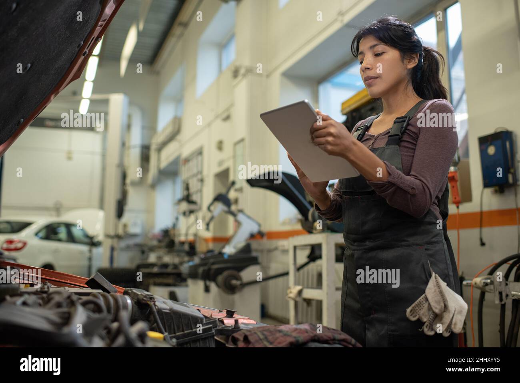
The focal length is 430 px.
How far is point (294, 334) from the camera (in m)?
0.77
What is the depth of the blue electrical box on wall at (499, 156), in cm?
278.3
